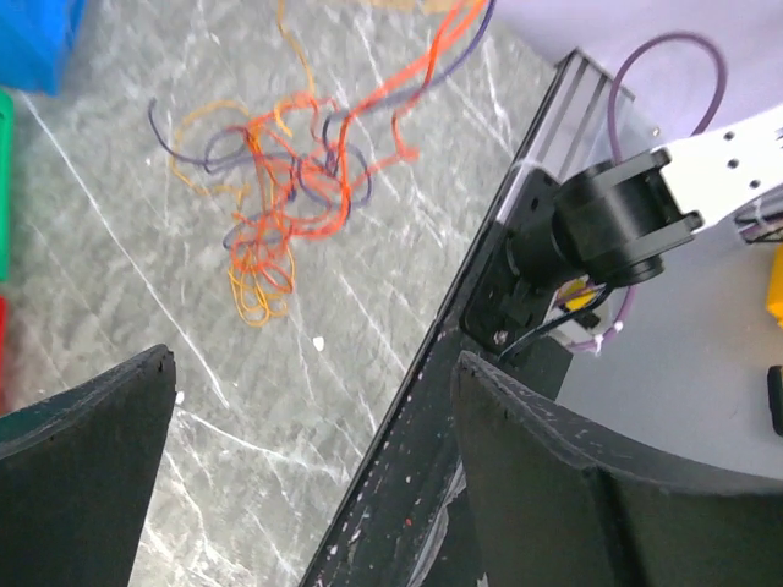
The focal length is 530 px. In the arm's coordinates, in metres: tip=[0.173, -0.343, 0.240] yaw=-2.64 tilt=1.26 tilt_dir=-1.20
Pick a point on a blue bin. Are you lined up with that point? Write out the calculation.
Blue bin: pixel (6, 37)
Spot straight below the gripper: (199, 430)
Error right in the picture ≈ -0.142 m
Error up in the picture ≈ 0.209 m
Picture right, in the arm's axes = (cos(yaw), sin(yaw)) = (cos(-2.64), sin(-2.64)) = (-0.877, -0.481)
Picture up, in the arm's axes = (-sin(yaw), cos(yaw)) = (0.481, -0.877)
Move = error right · picture right + error up · picture up = -0.142 · (-0.877, -0.481) + 0.209 · (0.481, -0.877) = (0.225, -0.115) m
Target = tip + move = (0.173, -0.343) + (0.225, -0.115) = (0.398, -0.458) m
Distance to move = √(0.225² + (-0.115)²) = 0.253 m
Lined up (within 0.02 m)? 0.253 ≥ 0.02, so no
